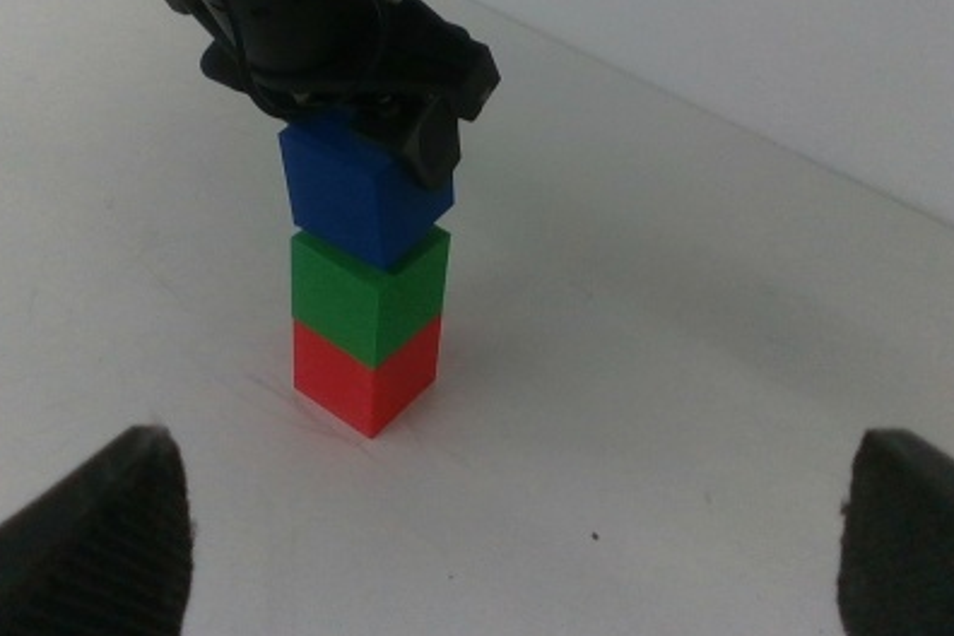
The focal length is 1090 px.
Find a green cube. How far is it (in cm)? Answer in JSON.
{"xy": [360, 304], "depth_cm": 46.8}
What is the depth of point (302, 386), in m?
0.53
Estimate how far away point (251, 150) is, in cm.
68.0
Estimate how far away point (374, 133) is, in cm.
40.2
